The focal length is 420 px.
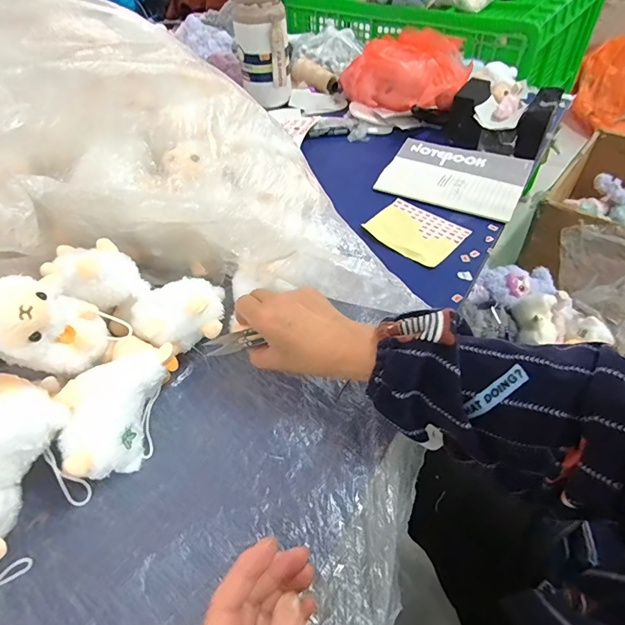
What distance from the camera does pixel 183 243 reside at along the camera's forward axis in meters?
0.45

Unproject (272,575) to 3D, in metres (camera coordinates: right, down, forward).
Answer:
(-0.023, 0.152, 0.242)

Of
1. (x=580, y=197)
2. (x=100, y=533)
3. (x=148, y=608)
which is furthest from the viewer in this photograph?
(x=580, y=197)

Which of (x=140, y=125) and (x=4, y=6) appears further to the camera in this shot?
(x=4, y=6)

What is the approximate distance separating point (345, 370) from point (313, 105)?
667 millimetres

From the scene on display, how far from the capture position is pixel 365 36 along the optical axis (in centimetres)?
99.3

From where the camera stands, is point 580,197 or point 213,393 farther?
point 580,197

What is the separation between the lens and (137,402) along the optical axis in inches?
14.49

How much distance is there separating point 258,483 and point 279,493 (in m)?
0.02

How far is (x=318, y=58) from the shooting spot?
901 millimetres

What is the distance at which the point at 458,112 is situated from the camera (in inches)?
27.48

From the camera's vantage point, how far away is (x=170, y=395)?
16.21 inches

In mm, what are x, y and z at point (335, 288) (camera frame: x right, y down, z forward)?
(21, -22, 391)

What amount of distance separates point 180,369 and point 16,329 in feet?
0.55

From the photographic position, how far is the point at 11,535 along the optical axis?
33.6 centimetres

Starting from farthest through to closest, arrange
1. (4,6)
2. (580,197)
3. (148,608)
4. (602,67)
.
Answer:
(602,67), (580,197), (4,6), (148,608)

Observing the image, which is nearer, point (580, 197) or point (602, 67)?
point (580, 197)

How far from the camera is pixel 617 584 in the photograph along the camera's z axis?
0.25 m

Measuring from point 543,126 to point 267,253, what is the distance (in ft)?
1.69

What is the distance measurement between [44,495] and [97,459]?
7.5 cm

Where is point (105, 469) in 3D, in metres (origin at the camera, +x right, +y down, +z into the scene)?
(-0.167, 0.127, 0.338)

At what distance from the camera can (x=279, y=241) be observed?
397mm

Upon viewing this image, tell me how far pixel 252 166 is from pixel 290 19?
0.85 m
